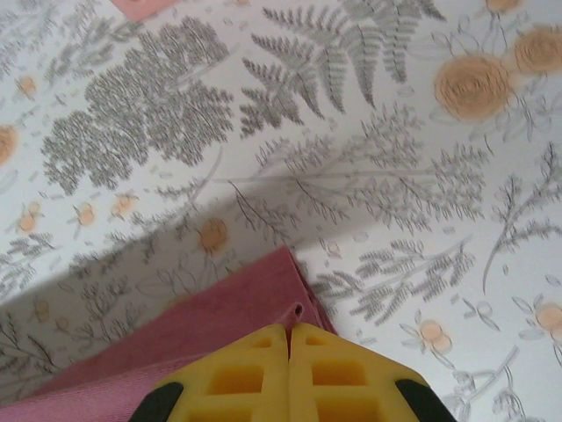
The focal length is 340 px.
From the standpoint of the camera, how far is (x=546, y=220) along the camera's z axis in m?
0.177

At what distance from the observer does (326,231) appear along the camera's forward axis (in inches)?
7.80

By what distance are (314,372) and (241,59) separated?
0.207m

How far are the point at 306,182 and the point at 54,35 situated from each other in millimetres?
227

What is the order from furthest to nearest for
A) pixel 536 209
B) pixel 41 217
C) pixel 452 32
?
1. pixel 41 217
2. pixel 452 32
3. pixel 536 209

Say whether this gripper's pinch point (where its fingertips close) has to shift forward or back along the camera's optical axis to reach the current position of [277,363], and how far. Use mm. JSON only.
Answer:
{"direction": "back", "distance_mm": 23}

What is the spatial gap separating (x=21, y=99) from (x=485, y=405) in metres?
0.360

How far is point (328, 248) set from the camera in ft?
0.644

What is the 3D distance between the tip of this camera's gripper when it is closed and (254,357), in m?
0.022

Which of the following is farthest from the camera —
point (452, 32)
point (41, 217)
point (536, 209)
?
point (41, 217)

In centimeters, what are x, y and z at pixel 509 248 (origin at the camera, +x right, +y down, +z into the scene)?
(11.9, 2.0, 17.8)

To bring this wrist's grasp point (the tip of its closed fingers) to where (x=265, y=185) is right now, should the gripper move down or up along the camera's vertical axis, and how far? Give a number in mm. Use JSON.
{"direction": "up", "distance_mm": 51}

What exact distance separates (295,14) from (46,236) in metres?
0.225

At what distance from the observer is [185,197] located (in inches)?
8.58

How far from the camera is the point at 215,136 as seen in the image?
0.722ft

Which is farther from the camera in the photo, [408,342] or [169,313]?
[169,313]

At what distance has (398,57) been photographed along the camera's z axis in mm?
205

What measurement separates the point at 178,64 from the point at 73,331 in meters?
0.189

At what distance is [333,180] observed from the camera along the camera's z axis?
202 millimetres

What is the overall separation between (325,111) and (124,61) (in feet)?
0.493

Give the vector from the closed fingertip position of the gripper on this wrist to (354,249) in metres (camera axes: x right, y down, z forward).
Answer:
(0.039, -0.014, 0.100)

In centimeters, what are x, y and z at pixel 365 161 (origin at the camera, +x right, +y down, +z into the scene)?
(4.8, -2.9, 20.0)

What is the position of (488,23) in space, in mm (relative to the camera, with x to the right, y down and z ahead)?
(119, -109, 197)

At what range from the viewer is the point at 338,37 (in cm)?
21.4

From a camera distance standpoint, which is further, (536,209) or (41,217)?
(41,217)

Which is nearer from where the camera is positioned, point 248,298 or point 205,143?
point 248,298

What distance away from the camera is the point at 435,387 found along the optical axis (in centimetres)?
17.6
